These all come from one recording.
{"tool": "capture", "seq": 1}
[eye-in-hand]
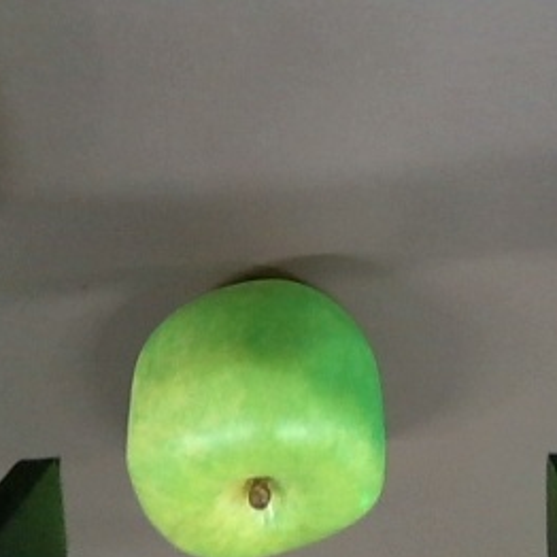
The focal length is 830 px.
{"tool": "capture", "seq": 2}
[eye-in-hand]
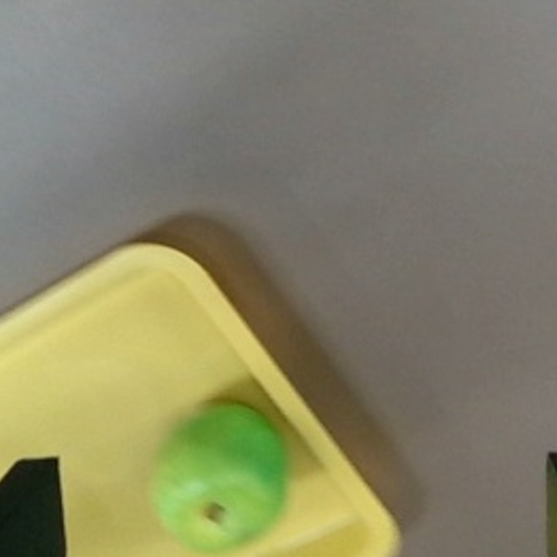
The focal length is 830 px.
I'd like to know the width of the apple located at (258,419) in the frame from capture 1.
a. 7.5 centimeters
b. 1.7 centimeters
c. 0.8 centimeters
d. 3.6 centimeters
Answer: a
